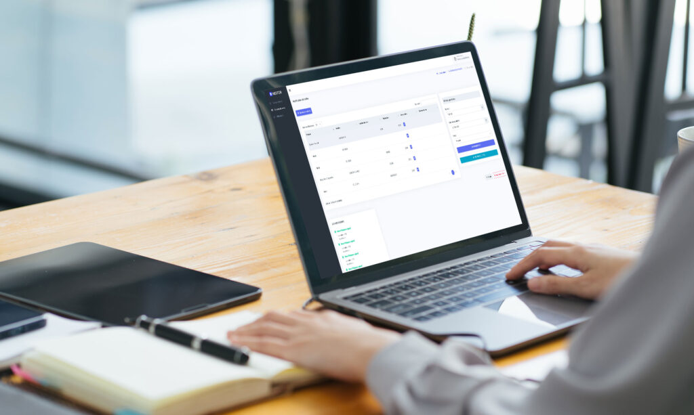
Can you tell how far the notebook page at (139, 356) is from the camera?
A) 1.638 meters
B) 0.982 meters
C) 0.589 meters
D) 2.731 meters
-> B
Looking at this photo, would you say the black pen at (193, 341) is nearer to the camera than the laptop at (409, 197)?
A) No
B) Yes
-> B
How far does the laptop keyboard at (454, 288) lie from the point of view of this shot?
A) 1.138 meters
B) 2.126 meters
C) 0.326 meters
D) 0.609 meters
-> A
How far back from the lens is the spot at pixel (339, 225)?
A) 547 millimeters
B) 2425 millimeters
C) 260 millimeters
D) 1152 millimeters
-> D
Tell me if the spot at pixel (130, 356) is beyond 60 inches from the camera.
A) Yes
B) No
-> B
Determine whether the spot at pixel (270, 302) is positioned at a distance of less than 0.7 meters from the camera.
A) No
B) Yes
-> A
